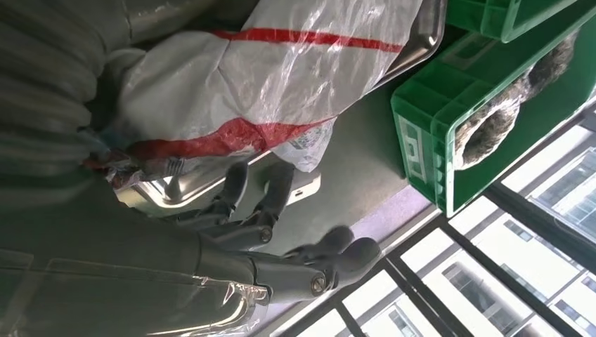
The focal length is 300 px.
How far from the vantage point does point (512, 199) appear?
2.609 metres

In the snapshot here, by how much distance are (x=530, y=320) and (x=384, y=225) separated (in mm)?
1248

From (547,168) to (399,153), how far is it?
10.009 ft

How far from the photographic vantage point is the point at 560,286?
2.310 m

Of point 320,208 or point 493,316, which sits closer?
point 320,208

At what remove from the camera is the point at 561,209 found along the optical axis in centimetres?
256.9

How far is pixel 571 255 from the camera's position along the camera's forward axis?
2341 millimetres

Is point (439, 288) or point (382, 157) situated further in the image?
point (439, 288)

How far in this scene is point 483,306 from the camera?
7.719 feet

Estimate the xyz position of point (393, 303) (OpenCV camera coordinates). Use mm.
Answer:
(800, 1092, 2502)

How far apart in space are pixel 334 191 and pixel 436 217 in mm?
2593

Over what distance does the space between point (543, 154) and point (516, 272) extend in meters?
1.195

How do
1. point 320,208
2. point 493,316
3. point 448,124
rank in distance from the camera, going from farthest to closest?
point 493,316, point 320,208, point 448,124

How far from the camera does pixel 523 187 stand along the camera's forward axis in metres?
2.730

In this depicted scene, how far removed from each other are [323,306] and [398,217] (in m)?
0.998

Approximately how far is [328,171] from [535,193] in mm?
3028

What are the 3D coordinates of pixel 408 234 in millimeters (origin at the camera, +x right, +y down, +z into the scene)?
(1000, 559, 2702)

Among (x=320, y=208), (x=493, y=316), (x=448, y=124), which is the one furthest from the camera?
(x=493, y=316)

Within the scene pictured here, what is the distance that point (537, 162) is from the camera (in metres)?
2.813

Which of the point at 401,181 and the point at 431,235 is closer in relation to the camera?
the point at 401,181

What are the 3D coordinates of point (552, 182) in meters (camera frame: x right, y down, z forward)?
(2.304, 0.087, 2.698)

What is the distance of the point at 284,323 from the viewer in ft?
7.964

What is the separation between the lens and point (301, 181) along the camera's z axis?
434 millimetres
